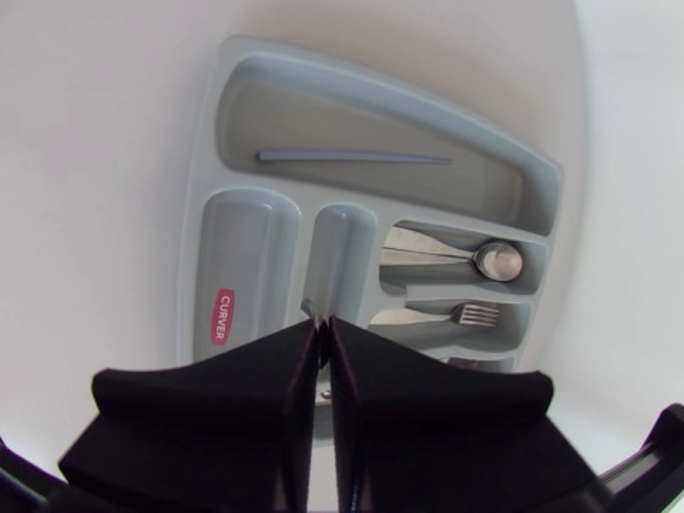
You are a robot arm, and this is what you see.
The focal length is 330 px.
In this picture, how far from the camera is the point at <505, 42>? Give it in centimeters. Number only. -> 29.1
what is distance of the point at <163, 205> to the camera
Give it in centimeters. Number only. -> 18.5
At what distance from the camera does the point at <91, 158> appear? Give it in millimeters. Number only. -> 154
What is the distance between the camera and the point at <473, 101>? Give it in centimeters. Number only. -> 28.4
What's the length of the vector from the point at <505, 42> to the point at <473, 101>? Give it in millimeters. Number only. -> 119
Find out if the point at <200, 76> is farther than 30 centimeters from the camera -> no
